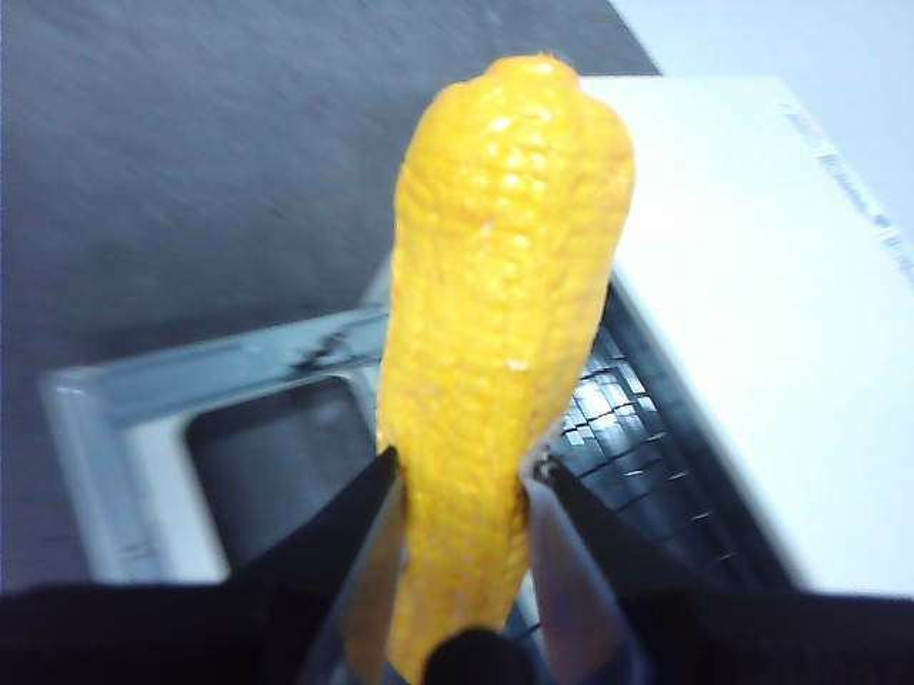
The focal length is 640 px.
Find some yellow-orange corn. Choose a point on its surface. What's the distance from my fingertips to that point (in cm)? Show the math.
Where the fingertips would meet: at (467, 464), depth ≈ 13.4 cm
Yellow-orange corn: at (501, 327), depth ≈ 10.4 cm
Forward = object depth - fingertip depth = 10.4 - 13.4 = -3.0 cm
Right of the fingertips ≈ 0.6 cm
Down from the fingertips ≈ -2.8 cm
Straight-line distance = sqrt(forward^2 + right^2 + down^2) = sqrt((-3.0)^2 + 0.6^2 + (-2.8)^2) = 4.1 cm
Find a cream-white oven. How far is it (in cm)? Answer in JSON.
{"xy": [741, 284], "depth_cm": 24.3}
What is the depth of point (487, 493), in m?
0.116
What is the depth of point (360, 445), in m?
0.363
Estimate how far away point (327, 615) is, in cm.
7.7
